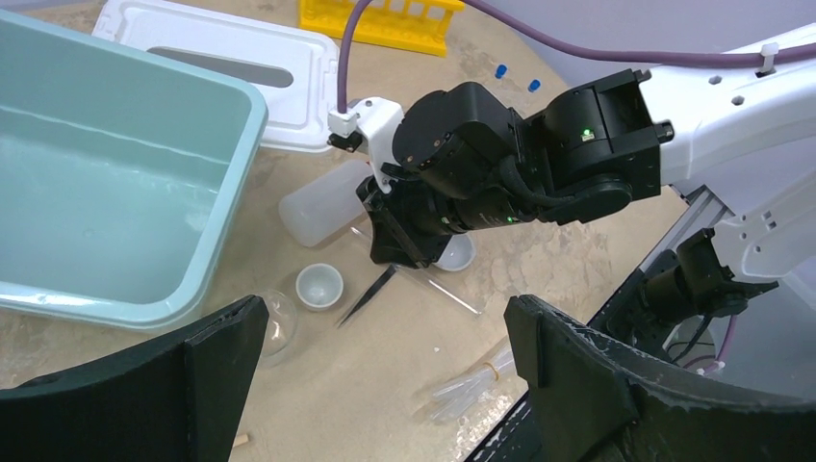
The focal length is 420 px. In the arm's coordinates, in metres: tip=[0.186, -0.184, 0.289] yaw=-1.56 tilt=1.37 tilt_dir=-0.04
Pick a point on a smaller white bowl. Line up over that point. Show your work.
Smaller white bowl: at (318, 284)
Where the gripper would land: (320, 411)
Offset right in the image ~ -0.017 m
Offset up in the image ~ 0.112 m
Image right, in the arm's axes = (cos(yaw), sin(yaw)) = (cos(-1.56), sin(-1.56)) = (0.011, -1.000)
Image up, in the arm's axes = (-sin(yaw), cos(yaw)) = (1.000, 0.011)
Move = offset right * image right + offset up * image up = -0.017 * (0.011, -1.000) + 0.112 * (1.000, 0.011) = (0.112, 0.018) m
New position = tip + move = (0.186, -0.184) + (0.112, 0.018) = (0.298, -0.166) m
Distance to move = sqrt(0.112**2 + 0.018**2) = 0.113 m
Already lined up (within 0.02 m)? 0.113 >= 0.02, so no
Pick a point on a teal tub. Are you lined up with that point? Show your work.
Teal tub: at (131, 127)
Where the gripper would land: (320, 411)
Offset right in the image ~ -0.212 m
Offset up in the image ~ 0.230 m
Image right, in the arm's axes = (cos(yaw), sin(yaw)) = (cos(-1.56), sin(-1.56)) = (0.011, -1.000)
Image up, in the arm's axes = (-sin(yaw), cos(yaw)) = (1.000, 0.011)
Move = offset right * image right + offset up * image up = -0.212 * (0.011, -1.000) + 0.230 * (1.000, 0.011) = (0.228, 0.215) m
New position = tip + move = (0.186, -0.184) + (0.228, 0.215) = (0.414, 0.031) m
Distance to move = sqrt(0.228**2 + 0.215**2) = 0.313 m
Lined up (within 0.02 m)? 0.313 >= 0.02, so no
